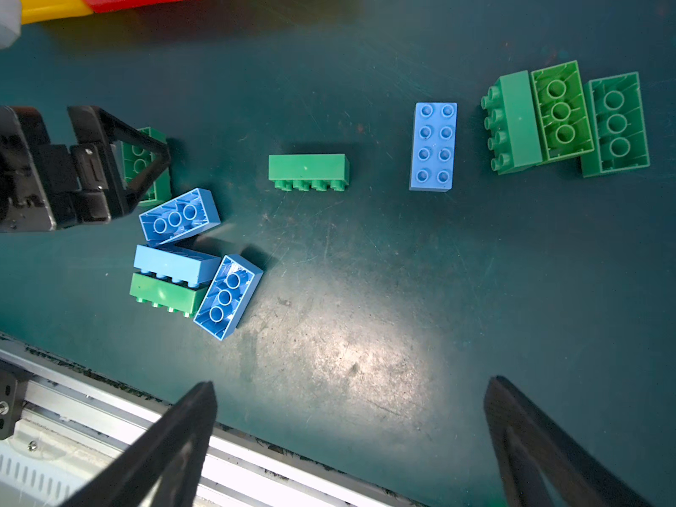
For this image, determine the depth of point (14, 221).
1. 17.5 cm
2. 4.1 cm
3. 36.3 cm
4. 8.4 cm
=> 1. 17.5 cm
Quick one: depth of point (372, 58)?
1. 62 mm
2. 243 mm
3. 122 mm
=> 2. 243 mm
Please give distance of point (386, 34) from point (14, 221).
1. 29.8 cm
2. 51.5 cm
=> 1. 29.8 cm
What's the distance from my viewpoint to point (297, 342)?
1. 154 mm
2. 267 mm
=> 2. 267 mm
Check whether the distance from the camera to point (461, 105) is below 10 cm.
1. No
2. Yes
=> 1. No
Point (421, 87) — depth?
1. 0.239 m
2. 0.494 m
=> 1. 0.239 m
